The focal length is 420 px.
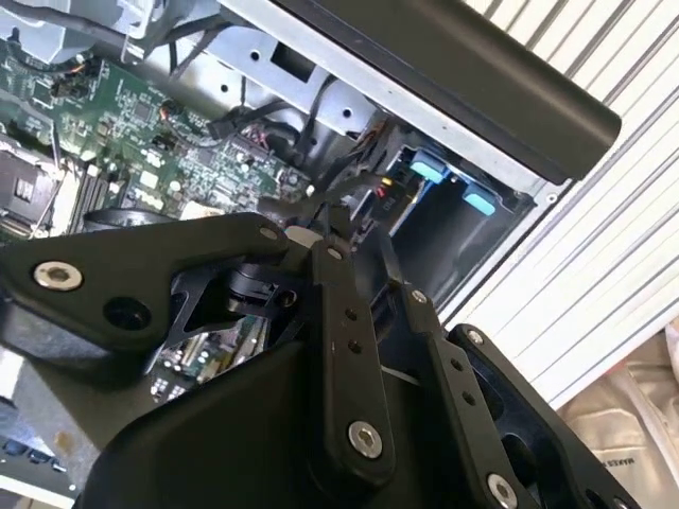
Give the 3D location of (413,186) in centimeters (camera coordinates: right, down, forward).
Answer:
(3.9, -3.5, 21.5)

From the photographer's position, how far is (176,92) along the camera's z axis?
334 millimetres

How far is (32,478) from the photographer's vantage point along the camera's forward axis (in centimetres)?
34.2

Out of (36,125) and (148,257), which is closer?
(148,257)

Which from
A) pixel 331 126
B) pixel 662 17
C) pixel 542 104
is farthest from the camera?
pixel 662 17

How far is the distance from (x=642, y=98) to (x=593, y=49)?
0.058 m

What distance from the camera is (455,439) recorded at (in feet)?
0.234

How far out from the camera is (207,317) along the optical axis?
10.0 centimetres

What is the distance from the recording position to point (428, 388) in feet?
0.285

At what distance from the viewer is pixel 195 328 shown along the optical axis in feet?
0.315

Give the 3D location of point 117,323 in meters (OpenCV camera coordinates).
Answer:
(-0.037, 0.012, 0.069)

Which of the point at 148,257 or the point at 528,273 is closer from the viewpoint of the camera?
the point at 148,257

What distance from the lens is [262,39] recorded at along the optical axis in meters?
0.231

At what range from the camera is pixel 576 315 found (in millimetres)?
423

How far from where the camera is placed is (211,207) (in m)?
0.368

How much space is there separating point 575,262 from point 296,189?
0.886 feet

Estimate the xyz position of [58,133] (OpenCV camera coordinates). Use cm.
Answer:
(-23.1, -10.0, 34.4)

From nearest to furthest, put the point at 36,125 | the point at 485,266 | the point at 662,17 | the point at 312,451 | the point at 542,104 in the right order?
the point at 312,451, the point at 542,104, the point at 485,266, the point at 662,17, the point at 36,125

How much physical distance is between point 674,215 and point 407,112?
0.326 metres

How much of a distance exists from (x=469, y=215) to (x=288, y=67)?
0.142 metres

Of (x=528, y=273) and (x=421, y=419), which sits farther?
(x=528, y=273)

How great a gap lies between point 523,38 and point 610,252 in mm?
211

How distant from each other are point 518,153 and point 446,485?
0.505 feet
